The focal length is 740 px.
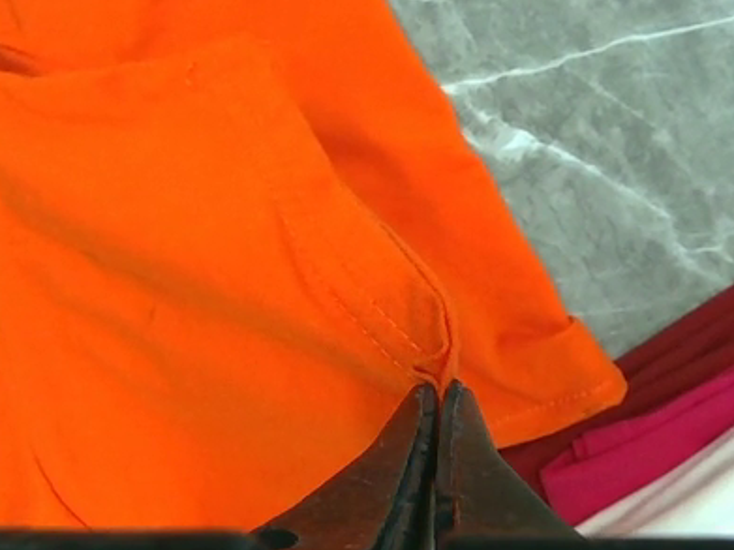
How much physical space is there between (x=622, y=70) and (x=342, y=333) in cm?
17.0

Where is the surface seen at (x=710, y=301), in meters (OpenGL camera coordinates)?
(0.159, -0.012, -0.325)

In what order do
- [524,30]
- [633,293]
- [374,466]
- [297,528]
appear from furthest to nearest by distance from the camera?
[633,293] > [524,30] > [374,466] > [297,528]

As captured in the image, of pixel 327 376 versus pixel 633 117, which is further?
pixel 633 117

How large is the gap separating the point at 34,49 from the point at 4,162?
0.149ft

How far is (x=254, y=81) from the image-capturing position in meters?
0.22

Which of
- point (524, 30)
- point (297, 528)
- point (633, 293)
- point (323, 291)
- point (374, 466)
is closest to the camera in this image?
point (297, 528)

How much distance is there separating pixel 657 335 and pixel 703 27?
0.441 ft

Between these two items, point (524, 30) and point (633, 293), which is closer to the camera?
point (524, 30)

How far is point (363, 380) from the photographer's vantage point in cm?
21.2

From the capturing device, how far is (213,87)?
0.734 ft

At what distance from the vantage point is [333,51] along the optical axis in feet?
0.88

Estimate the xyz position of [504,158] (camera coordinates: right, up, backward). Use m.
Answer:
(0.055, 0.047, -0.294)

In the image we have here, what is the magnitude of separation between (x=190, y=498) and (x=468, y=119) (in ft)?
0.56

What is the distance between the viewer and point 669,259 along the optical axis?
0.32 meters

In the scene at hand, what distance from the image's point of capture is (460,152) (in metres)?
0.28

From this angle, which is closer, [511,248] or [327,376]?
[327,376]

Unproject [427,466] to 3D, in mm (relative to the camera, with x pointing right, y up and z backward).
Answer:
(9, -27, -103)

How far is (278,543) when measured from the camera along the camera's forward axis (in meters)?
0.07

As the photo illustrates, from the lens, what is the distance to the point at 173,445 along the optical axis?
0.778ft

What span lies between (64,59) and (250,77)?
70mm

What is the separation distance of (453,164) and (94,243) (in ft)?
0.42

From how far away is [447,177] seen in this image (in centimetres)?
28.3
